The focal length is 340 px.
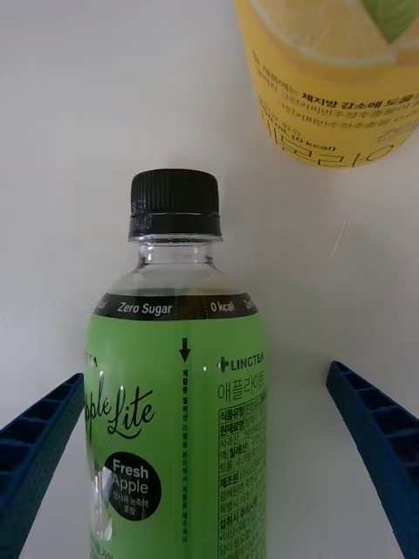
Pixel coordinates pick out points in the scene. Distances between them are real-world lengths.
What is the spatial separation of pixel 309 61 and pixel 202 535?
119 mm

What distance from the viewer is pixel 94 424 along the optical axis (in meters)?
0.101

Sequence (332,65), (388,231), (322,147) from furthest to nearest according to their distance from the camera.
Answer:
(388,231) → (322,147) → (332,65)

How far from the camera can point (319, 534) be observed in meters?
0.146

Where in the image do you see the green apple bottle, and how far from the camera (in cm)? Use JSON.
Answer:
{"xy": [175, 410], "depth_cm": 9.2}

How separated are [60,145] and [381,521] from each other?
0.220 meters

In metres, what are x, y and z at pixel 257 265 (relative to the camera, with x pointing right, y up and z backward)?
(0.021, 0.006, -0.146)

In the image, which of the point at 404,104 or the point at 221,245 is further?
the point at 221,245

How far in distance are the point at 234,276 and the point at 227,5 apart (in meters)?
0.114

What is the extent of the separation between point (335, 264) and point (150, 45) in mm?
125

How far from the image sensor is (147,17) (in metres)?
0.151

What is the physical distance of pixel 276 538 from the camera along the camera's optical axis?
0.151m

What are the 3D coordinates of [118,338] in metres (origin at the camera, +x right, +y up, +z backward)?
(-0.025, -0.016, -0.096)

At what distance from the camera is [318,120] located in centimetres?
8.9

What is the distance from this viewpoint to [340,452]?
0.142 meters

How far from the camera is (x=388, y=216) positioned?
0.132 metres

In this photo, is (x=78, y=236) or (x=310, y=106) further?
(x=78, y=236)

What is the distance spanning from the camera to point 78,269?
167 mm

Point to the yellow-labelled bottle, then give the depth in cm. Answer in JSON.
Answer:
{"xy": [335, 83], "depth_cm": 6.9}
